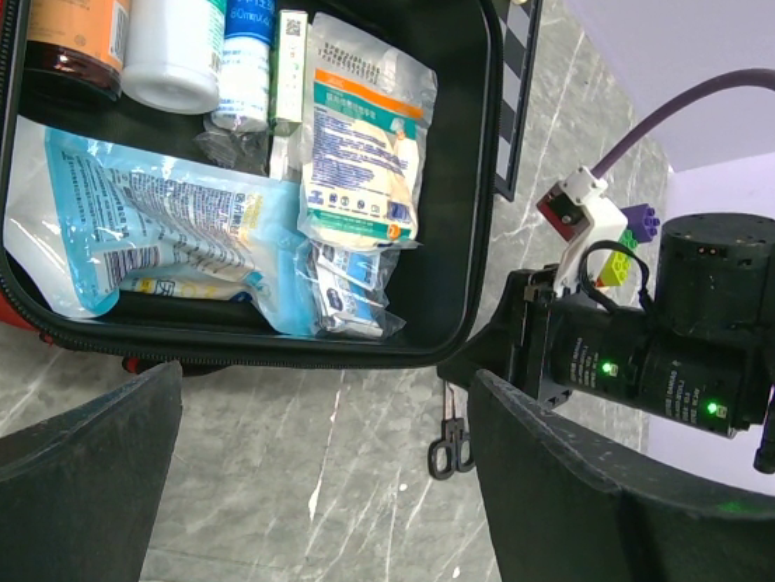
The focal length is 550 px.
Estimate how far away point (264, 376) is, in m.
0.336
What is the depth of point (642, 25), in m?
0.654
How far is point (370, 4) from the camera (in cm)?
34.2
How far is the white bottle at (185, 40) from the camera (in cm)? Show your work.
True size ≈ 4.0 cm
Edge pixels: (129, 34), (221, 44)
Size in the image = √((221 - 129)² + (44 - 34)²) = 93 px
Distance from the camera = focal length × true size / size in the image = 550 × 4.0 / 93 = 23.7 cm
